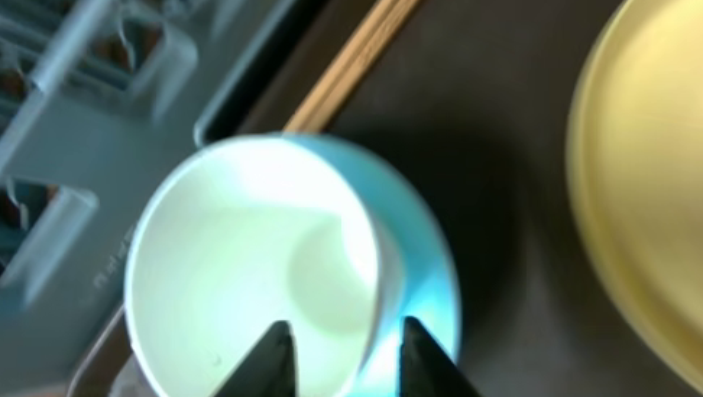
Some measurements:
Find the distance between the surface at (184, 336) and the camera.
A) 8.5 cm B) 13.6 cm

B

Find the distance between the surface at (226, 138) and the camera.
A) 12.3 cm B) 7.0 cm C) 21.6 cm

C

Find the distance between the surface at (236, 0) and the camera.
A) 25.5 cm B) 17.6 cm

B

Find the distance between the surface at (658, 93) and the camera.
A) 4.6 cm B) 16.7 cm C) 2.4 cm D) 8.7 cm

B

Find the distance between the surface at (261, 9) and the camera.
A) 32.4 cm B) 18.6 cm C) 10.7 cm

B

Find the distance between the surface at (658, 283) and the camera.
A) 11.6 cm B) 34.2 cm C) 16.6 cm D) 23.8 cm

C

